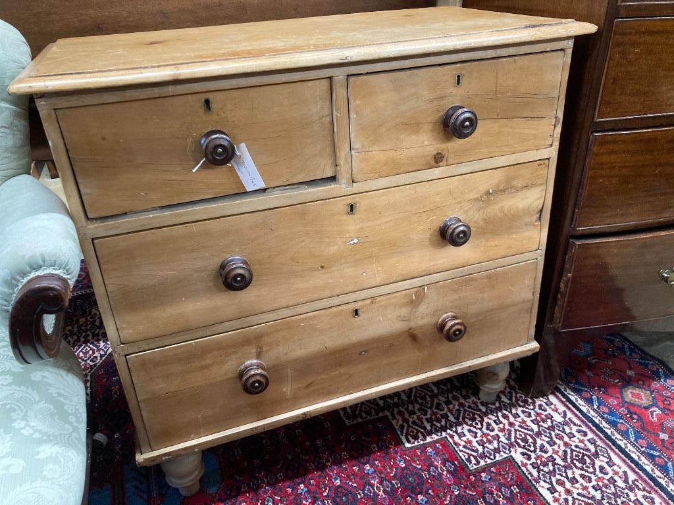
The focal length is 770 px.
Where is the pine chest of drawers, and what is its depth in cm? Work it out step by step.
Position in the image: (330, 209)
Opposite edges: (91, 262), (556, 144)
Span in the image = sqrt((556 - 91)^2 + (262 - 144)^2) = 480 px
Physical span: about 89.0 cm
Depth = focal length * physical span / span in the image = 770 * 89.0 / 480 = 142.8 cm
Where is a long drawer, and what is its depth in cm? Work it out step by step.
Position in the image: (316, 248)
Opposite edges: (108, 291), (542, 200)
Span in the image = sqrt((542 - 108)^2 + (291 - 200)^2) = 443 px
Physical span: about 83.7 cm
Depth = focal length * physical span / span in the image = 770 * 83.7 / 443 = 145.5 cm
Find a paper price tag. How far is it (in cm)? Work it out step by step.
Position in the image: (247, 169)
Opposite edges: (236, 145), (255, 189)
Span in the image = sqrt((255 - 236)^2 + (189 - 145)^2) = 48 px
Physical span: about 8.3 cm
Depth = focal length * physical span / span in the image = 770 * 8.3 / 48 = 133.1 cm
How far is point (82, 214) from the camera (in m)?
1.29
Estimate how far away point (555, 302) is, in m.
1.73
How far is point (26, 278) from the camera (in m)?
1.14
